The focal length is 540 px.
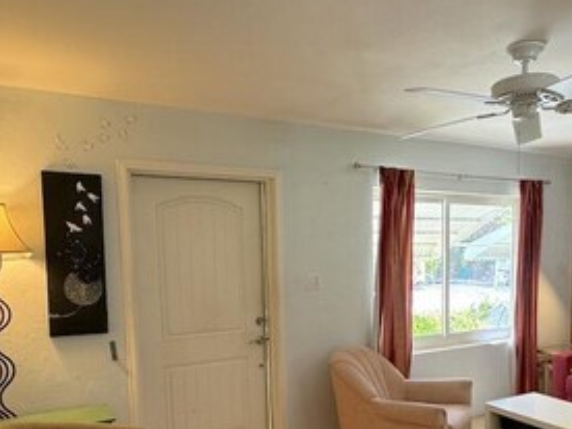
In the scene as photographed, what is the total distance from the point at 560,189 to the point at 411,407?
3.22 m

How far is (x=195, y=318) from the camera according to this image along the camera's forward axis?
350cm

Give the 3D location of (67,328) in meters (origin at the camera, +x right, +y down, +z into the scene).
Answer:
(-1.21, 0.66, 3.04)

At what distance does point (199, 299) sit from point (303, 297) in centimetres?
72

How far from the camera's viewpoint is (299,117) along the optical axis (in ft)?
12.4

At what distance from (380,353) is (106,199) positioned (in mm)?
2186

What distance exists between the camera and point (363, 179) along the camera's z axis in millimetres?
4117

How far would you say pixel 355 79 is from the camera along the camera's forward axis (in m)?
3.03

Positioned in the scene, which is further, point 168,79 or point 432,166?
point 432,166

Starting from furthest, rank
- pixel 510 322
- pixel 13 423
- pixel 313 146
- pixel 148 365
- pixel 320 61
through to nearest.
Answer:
pixel 510 322
pixel 313 146
pixel 148 365
pixel 320 61
pixel 13 423

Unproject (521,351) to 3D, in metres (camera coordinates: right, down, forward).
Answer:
(2.19, 1.28, 4.71)

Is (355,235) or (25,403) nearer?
(25,403)

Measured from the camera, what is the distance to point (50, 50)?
2689 mm

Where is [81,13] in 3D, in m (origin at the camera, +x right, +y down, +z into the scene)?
(-0.77, -0.73, 2.34)

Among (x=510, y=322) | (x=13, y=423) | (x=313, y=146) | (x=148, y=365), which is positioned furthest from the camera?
(x=510, y=322)

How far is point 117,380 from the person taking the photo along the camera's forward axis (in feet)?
10.4

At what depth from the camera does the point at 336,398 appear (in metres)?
3.46

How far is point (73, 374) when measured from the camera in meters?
3.06

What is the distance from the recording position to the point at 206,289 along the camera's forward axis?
3546mm

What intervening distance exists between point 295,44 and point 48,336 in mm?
2025

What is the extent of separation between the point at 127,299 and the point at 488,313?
10.7 feet

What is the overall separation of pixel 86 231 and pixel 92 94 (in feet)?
2.50

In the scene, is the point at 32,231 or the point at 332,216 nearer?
the point at 32,231
